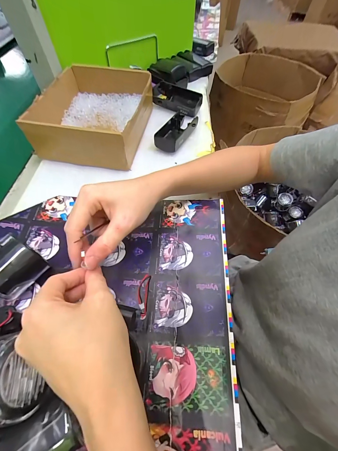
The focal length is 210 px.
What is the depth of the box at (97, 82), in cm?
40.3
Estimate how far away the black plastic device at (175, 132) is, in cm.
40.6
